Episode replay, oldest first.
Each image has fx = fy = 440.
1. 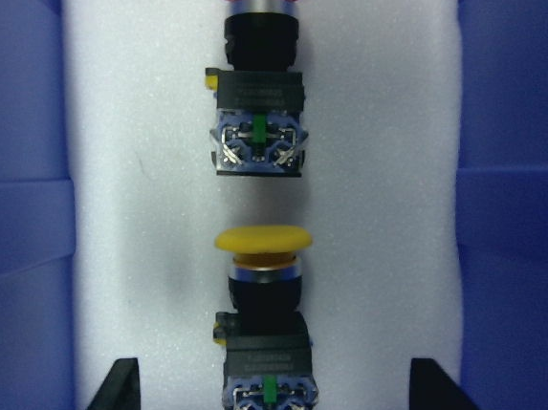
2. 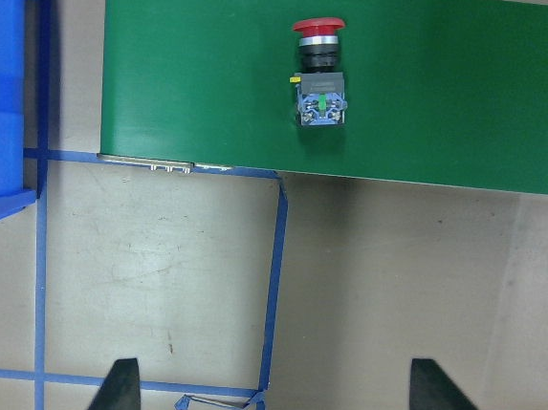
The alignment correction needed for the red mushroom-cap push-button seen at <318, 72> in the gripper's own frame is 4.5 cm right and 14.3 cm up.
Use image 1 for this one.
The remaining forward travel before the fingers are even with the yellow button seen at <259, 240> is 1.7 cm.
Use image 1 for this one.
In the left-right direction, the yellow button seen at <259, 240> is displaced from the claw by 0.7 cm left.
